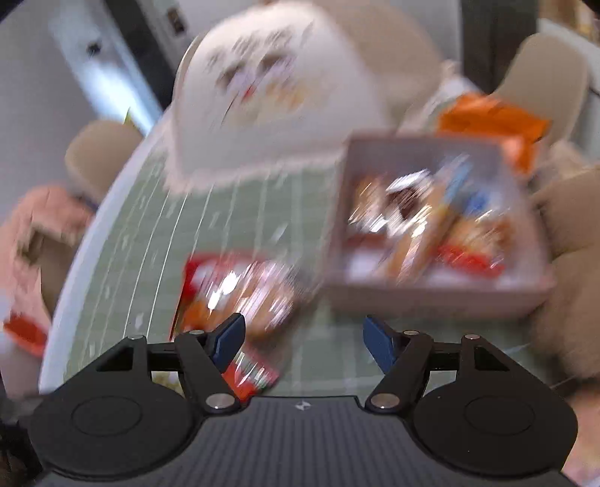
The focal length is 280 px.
The scene depth at the pink box at pixel (413,295) is 20 centimetres.
The red packet at pixel (225,292) lies at roughly 29 centimetres from the camera.
Relative to the camera, the spot at (135,56) sits at a depth of 221 centimetres.
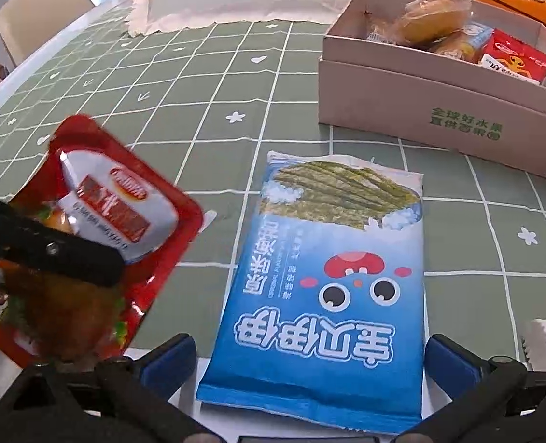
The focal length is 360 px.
The scene depth at the pink box at pixel (450,91) is 19 centimetres.
The green checked tablecloth at pixel (208,87) lies at roughly 30 centimetres from the camera.
Relative to the camera, the spot at (271,147) sits at a depth of 24 centimetres.
